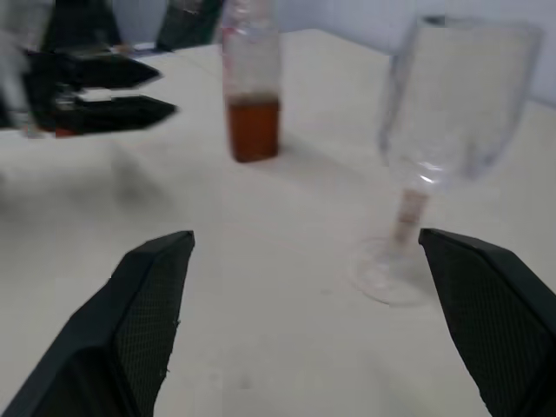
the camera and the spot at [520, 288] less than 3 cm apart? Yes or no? No
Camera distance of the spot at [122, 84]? 31.5 cm
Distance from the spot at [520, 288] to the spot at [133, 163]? 36.8 cm
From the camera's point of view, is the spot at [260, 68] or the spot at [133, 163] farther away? The spot at [133, 163]
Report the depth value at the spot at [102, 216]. 30.4 cm
